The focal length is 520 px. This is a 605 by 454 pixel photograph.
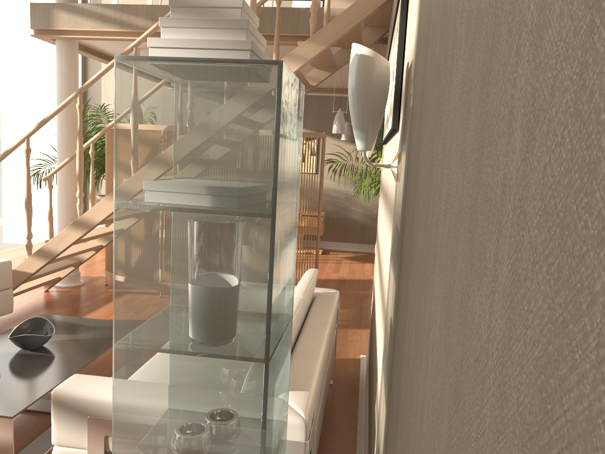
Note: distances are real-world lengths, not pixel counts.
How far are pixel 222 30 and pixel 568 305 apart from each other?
3.51 feet

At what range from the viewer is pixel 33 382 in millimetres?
2452

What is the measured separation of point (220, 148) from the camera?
1097 mm

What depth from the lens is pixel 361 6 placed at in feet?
11.4

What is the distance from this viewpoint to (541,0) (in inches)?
10.5

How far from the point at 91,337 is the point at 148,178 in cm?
227

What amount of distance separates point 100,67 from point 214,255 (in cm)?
833

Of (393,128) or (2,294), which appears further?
(2,294)

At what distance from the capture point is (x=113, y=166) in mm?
5161

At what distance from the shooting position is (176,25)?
3.75ft

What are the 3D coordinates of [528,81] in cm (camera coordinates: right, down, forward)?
(12, -8, 28)

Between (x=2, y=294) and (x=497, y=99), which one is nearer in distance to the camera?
(x=497, y=99)

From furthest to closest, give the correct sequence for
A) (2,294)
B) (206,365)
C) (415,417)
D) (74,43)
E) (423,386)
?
(74,43) → (2,294) → (206,365) → (415,417) → (423,386)

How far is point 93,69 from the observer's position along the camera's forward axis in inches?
332

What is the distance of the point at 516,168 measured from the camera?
29cm

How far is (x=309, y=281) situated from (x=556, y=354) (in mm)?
2678

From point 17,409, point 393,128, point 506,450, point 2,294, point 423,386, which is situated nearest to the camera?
point 506,450

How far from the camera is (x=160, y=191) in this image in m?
1.12

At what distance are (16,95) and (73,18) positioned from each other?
267 cm

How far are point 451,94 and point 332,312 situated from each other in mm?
2417

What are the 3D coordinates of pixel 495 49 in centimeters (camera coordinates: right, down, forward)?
(13, -12, 36)

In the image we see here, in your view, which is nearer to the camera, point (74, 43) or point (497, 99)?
point (497, 99)

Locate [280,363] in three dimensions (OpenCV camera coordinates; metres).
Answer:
(-0.05, 0.34, 1.32)
